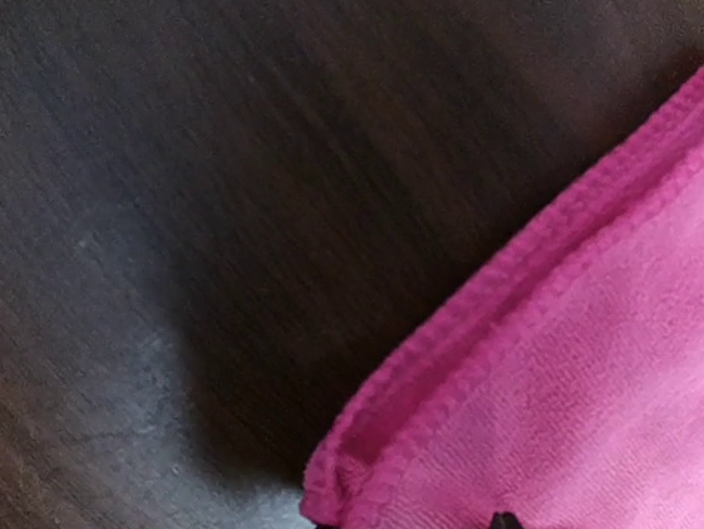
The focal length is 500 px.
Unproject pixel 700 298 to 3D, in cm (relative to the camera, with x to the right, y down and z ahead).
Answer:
(7.5, 0.7, 9.0)

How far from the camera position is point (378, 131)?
0.277 feet

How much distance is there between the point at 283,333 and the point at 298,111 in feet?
0.13

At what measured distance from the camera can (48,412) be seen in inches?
3.59

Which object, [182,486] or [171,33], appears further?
[182,486]

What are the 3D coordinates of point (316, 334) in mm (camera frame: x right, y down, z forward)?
(-7, 13, 92)

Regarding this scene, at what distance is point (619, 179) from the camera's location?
85mm

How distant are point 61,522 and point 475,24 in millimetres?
142

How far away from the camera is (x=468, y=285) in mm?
90

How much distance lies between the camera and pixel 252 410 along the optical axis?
3.74 inches

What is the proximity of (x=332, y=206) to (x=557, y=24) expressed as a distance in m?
0.06

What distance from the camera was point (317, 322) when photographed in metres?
0.09

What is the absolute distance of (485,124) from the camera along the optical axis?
0.09 meters

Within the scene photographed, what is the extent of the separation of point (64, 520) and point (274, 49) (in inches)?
4.50

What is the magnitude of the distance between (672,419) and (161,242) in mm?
117

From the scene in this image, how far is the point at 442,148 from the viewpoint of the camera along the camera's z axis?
8.6 cm

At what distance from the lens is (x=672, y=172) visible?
3.18 inches

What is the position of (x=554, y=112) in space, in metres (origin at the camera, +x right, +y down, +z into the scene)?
(0.037, -0.029, 0.086)
